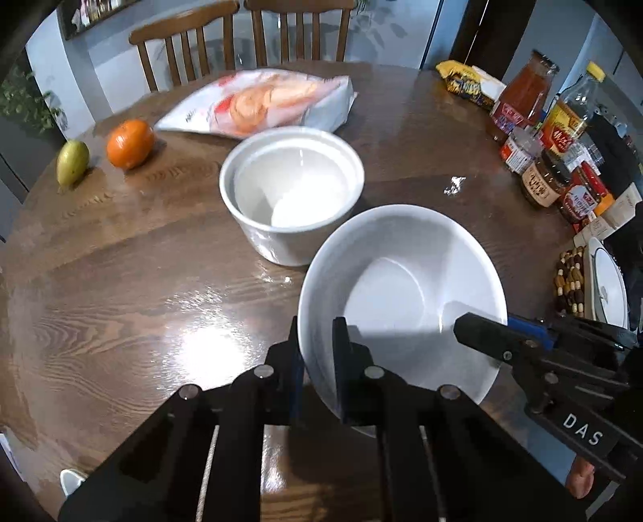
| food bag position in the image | <261, 100> |
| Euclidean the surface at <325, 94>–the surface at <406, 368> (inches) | 9 |
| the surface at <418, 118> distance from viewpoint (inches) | 11 |
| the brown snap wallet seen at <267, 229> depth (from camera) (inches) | Brown snap wallet not found. |
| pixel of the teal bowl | No teal bowl in view. |
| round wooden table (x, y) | <120, 281> |
